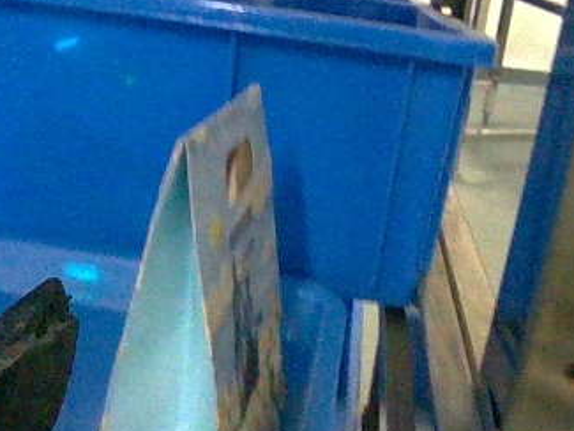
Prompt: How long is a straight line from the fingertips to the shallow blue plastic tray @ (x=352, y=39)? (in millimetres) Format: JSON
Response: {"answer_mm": 290}

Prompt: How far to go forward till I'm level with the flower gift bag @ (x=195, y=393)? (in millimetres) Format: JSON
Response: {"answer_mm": 88}

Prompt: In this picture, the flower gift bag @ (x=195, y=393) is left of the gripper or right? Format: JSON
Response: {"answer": "left"}

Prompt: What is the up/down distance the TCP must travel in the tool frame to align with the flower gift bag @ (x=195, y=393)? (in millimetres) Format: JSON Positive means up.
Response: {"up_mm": -123}

